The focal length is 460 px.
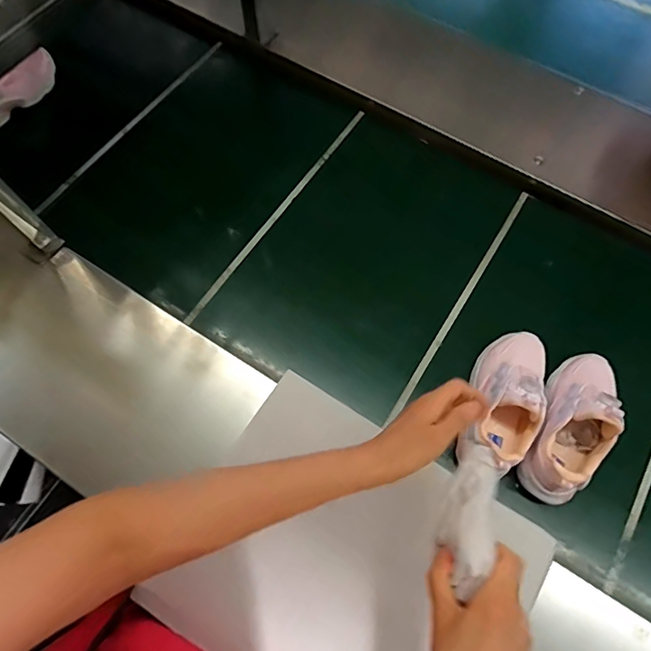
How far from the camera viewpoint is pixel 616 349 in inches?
25.89

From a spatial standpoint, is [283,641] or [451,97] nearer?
[283,641]

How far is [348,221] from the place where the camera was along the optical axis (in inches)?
29.71

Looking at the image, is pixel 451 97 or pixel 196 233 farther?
pixel 451 97

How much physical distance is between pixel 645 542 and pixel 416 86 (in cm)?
119.1

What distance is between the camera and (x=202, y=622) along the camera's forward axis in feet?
1.629

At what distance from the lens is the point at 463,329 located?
2.187 feet

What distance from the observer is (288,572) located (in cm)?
52.4

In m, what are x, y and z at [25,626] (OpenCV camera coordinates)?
(-0.175, 0.175, 0.271)

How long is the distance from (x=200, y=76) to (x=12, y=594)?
2.850 ft

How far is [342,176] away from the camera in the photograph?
771mm

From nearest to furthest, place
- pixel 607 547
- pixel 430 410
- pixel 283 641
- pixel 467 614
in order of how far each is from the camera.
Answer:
pixel 467 614, pixel 430 410, pixel 283 641, pixel 607 547

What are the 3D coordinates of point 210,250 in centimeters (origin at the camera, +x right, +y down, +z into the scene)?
(-25.2, -16.5, 101.6)

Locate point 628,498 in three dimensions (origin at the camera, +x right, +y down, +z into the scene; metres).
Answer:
(0.381, 0.218, 0.580)

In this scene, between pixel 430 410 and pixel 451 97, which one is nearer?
pixel 430 410

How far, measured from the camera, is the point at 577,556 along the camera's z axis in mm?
554

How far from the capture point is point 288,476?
0.378 m

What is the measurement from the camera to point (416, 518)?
51.8 centimetres

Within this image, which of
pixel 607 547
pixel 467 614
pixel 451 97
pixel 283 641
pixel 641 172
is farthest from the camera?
pixel 451 97

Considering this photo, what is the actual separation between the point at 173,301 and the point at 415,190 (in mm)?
550

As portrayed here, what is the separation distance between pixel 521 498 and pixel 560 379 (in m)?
0.163

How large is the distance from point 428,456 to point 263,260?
0.419 meters

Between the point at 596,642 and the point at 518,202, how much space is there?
598 millimetres
